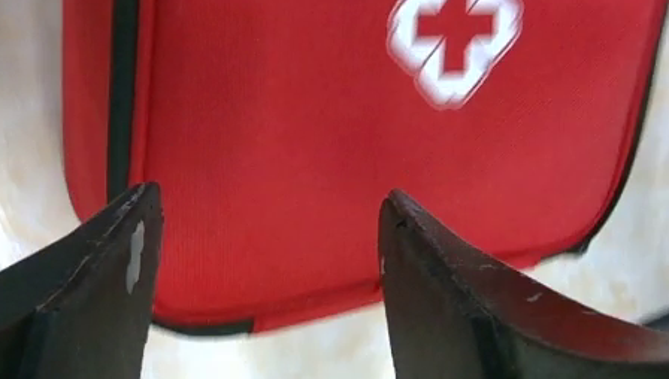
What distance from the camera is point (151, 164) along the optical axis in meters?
0.194

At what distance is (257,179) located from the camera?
217 millimetres

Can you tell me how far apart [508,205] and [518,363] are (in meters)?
0.233

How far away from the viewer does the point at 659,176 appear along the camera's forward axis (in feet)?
1.783

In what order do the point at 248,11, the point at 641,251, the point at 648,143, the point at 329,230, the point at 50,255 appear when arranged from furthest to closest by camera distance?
the point at 641,251 → the point at 648,143 → the point at 329,230 → the point at 248,11 → the point at 50,255

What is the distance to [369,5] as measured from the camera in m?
0.218

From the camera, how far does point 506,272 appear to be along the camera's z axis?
10.2cm

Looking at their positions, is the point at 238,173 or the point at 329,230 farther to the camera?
the point at 329,230

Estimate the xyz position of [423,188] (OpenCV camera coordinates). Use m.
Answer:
(0.035, -0.001, 0.263)

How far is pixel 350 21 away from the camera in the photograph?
0.708ft

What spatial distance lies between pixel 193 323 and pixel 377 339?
0.214 metres

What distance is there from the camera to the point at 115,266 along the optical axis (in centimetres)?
10.5

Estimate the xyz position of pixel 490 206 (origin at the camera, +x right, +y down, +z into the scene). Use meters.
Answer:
(0.066, 0.007, 0.290)

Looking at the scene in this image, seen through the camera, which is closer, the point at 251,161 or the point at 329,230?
the point at 251,161

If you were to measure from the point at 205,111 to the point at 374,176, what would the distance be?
2.98 inches

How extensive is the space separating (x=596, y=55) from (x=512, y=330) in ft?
0.813

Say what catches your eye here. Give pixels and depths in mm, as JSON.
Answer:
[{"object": "kit", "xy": [293, 18], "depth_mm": 203}]

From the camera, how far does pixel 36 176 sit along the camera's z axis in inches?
10.50
